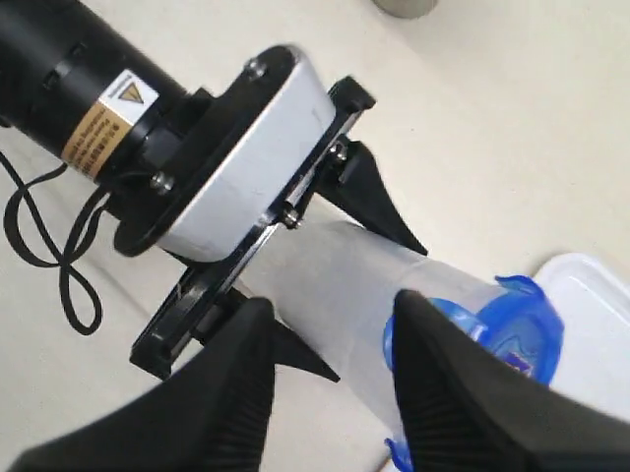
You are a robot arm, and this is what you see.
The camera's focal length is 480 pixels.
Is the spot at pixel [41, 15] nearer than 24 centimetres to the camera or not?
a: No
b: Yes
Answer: b
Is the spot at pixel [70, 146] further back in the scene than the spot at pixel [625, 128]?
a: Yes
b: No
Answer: b
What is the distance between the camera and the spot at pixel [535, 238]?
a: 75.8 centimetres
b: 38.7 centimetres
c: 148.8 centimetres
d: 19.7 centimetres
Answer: b
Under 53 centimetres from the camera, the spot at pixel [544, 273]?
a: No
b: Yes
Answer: b
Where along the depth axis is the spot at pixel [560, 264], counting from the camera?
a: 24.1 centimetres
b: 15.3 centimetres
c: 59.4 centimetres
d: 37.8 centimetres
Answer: d
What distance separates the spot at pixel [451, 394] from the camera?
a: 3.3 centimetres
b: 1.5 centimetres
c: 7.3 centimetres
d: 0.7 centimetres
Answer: c
